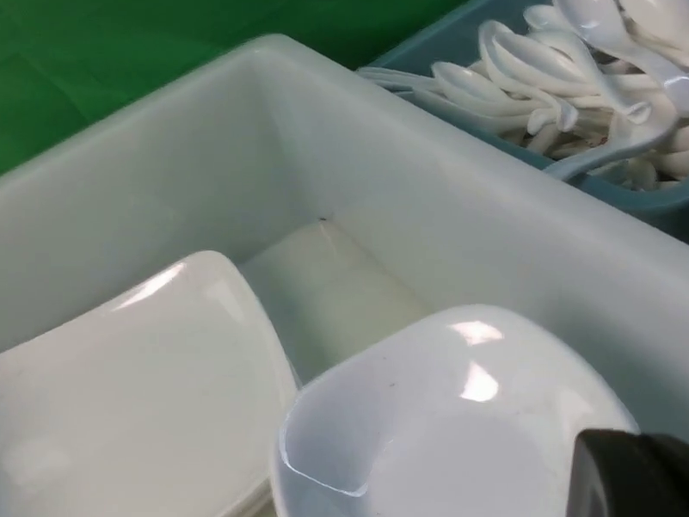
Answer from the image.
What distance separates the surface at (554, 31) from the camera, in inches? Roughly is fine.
23 inches.
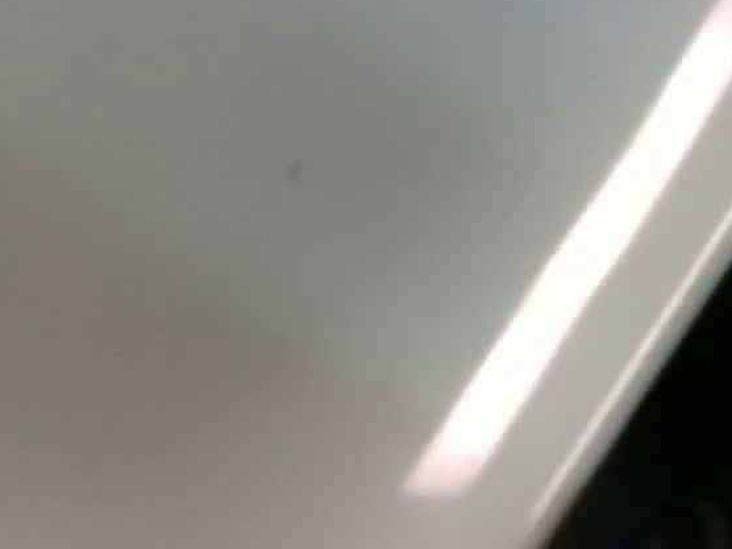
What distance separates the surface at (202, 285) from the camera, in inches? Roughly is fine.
5 inches.
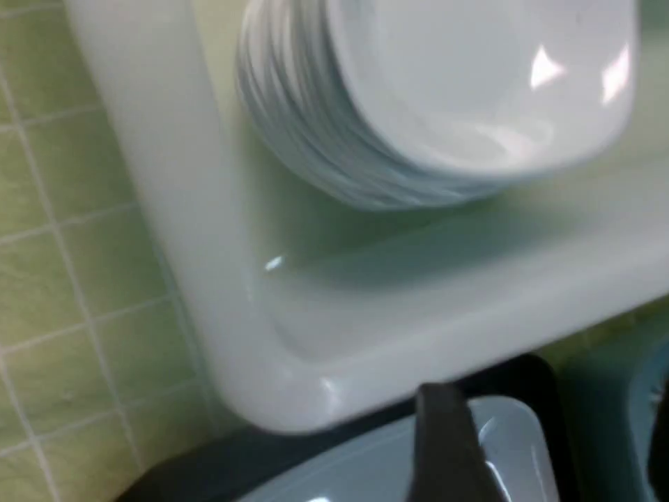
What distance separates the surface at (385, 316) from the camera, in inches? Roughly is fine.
8 inches.
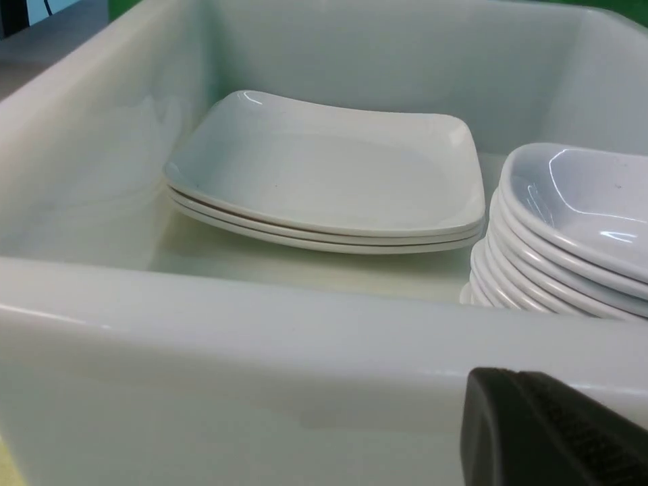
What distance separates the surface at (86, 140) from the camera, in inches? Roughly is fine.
13 inches.
